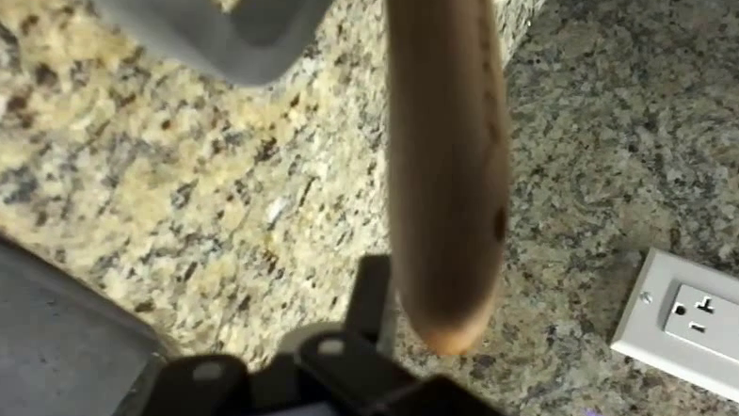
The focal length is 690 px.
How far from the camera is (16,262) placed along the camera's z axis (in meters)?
0.265

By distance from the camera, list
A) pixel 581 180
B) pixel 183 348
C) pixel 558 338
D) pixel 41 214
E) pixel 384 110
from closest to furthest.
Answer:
pixel 41 214 < pixel 183 348 < pixel 384 110 < pixel 558 338 < pixel 581 180

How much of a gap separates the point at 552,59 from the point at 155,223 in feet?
1.092

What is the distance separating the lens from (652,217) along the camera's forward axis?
0.419m

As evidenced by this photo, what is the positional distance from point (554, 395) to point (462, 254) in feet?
0.991

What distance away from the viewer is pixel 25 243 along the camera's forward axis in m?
0.221

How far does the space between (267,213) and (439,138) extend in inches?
8.28

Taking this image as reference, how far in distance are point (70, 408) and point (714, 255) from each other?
1.148 ft

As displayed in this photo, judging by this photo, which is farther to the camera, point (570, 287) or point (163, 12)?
point (570, 287)

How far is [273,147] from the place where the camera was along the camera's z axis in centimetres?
30.1

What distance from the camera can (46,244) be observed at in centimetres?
22.6

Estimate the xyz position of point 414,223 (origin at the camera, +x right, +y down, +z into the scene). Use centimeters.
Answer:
(0.8, 0.3, 11.6)

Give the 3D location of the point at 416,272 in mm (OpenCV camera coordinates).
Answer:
(8, 11, 117)

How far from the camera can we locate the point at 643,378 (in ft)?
1.229

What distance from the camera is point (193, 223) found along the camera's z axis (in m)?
0.277

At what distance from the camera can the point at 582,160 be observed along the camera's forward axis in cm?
45.2

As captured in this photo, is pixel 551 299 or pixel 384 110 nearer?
pixel 384 110

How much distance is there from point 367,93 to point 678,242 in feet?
0.706

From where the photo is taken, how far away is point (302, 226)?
0.342 metres

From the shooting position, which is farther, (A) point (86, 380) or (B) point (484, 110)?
(A) point (86, 380)

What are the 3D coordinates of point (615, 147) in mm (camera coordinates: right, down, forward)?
(166, -41, 449)

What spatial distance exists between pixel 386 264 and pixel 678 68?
1.300ft

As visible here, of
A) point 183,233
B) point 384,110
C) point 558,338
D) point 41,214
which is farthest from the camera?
point 558,338
